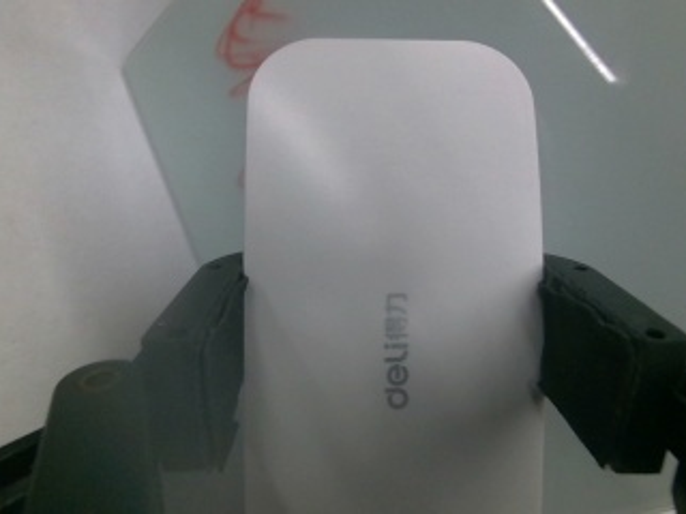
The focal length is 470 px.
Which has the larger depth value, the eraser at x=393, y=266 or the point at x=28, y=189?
The point at x=28, y=189.

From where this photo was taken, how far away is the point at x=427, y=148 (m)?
0.084 meters.

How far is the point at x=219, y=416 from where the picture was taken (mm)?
67 millimeters.

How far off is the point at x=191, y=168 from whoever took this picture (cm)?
17.3 centimeters.

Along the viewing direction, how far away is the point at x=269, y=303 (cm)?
7.8 centimeters.

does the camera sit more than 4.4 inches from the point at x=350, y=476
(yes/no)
No.

